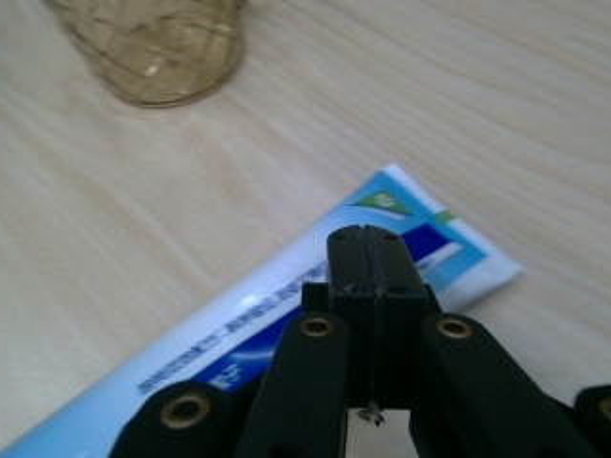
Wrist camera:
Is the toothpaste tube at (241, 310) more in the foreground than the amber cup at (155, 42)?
Yes.
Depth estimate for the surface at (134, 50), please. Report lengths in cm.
~16.4 cm.
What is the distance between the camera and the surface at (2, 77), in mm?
~208 mm.
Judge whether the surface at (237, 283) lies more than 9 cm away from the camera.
Yes.
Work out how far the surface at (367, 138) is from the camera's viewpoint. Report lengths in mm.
~170 mm.
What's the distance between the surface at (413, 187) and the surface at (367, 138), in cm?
~3.0 cm.
